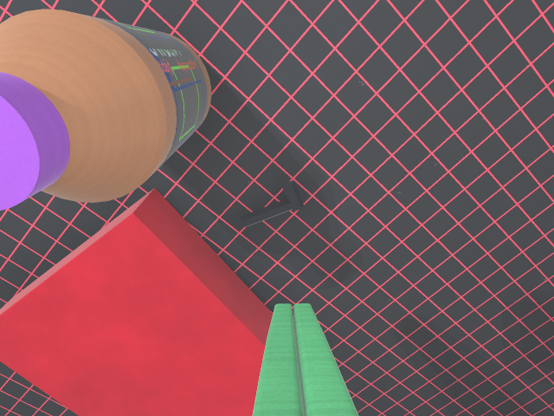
The box at x=139, y=323 sits 22.2 cm from the camera.
The bottle at x=92, y=105 lies at roughly 9.5 cm from the camera.
Along the camera's viewing axis, the hex key at x=277, y=207 is 23.0 cm out.
